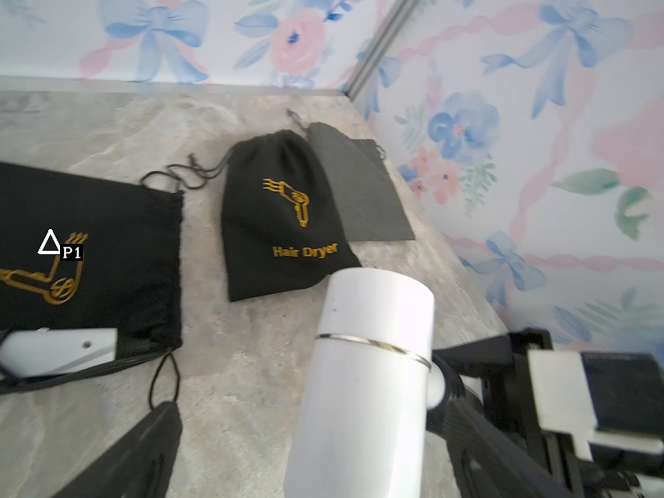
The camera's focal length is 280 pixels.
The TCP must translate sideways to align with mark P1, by 26cm to the left.
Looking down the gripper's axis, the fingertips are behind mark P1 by 19cm.
